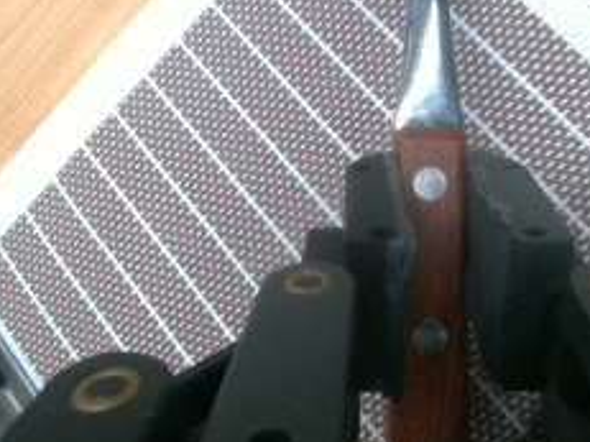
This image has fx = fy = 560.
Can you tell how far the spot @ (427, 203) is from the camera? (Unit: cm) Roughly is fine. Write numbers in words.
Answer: ten centimetres
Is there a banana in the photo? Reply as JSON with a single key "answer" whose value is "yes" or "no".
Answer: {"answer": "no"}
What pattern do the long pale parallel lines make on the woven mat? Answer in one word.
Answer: Stripes
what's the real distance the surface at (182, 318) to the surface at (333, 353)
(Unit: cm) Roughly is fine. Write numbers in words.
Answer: eight centimetres
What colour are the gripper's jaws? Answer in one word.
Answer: Black
